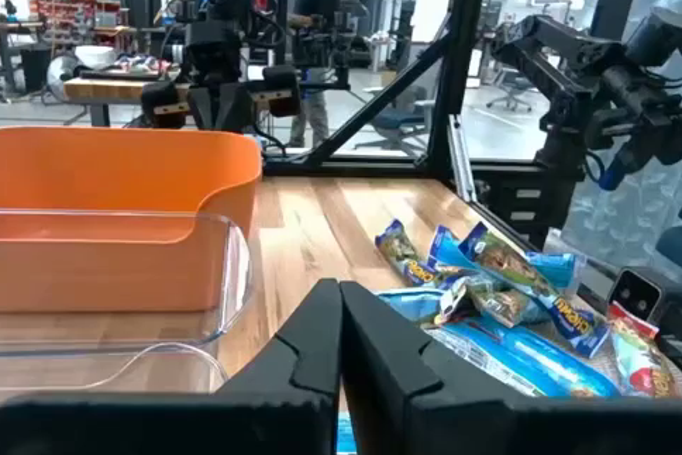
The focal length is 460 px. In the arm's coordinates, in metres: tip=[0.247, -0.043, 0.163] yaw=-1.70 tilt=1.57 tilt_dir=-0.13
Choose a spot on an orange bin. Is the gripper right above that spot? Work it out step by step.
Orange bin: at (89, 261)
Going straight down, the gripper lands: below the picture
Offset right in the picture ~ -0.170 m
Offset up in the picture ~ 0.219 m
Picture right, in the arm's axes = (cos(yaw), sin(yaw)) = (cos(-1.70), sin(-1.70)) = (-0.129, -0.992)
Picture up, in the arm's axes = (-sin(yaw), cos(yaw)) = (0.992, -0.129)
Move = offset right * picture right + offset up * picture up = -0.170 * (-0.129, -0.992) + 0.219 * (0.992, -0.129) = (0.239, 0.140) m
Goal = tip + move = (0.247, -0.043) + (0.239, 0.140) = (0.486, 0.097) m
Distance to move = sqrt(0.239**2 + 0.140**2) = 0.277 m
Lined up (within 0.02 m)? 0.277 >= 0.02, so no
